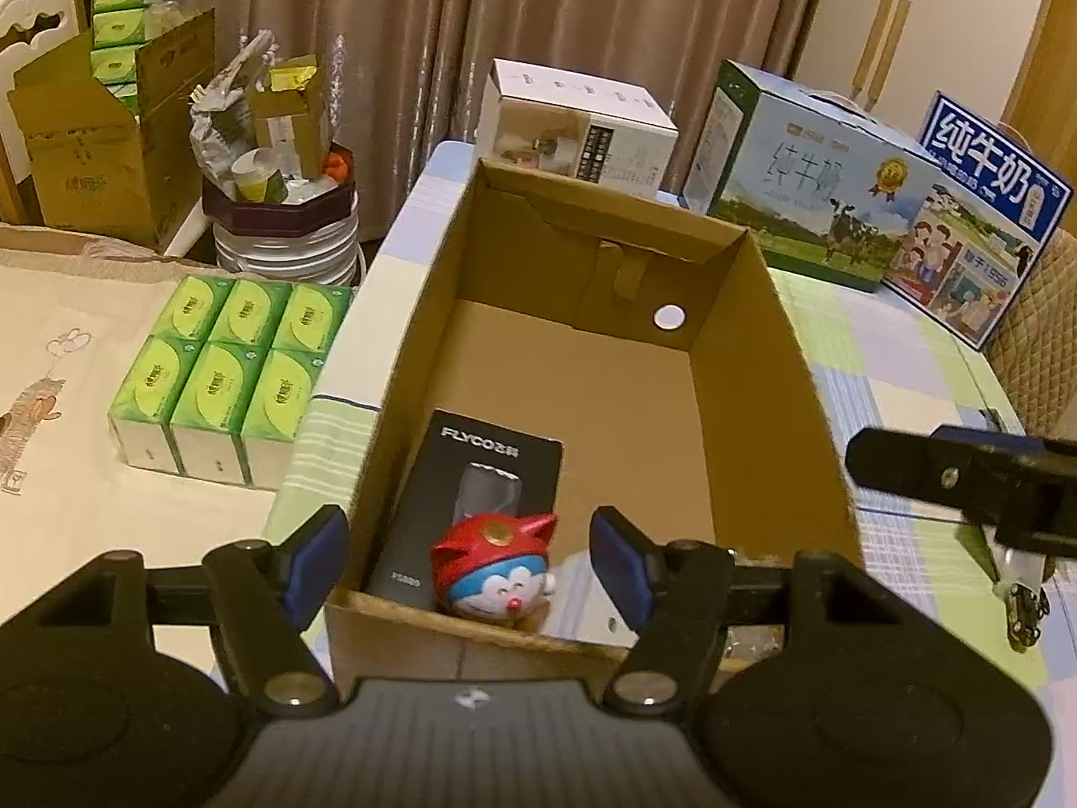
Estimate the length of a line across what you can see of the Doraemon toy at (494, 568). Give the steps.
Real size: about 4.3 cm
Edges: (432, 568), (547, 569)
Apparent size = sqrt((547 - 432)^2 + (569 - 568)^2) = 115 px
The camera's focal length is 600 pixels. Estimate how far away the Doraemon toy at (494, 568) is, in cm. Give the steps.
Depth = focal length * real size / apparent size = 600 * 4.3 / 115 = 22.4 cm
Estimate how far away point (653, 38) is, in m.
1.276
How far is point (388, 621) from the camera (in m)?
0.168
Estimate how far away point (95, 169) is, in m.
0.842
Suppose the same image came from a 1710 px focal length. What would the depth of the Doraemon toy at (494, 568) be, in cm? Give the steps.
Depth = focal length * real size / apparent size = 1710 * 4.3 / 115 = 63.9 cm
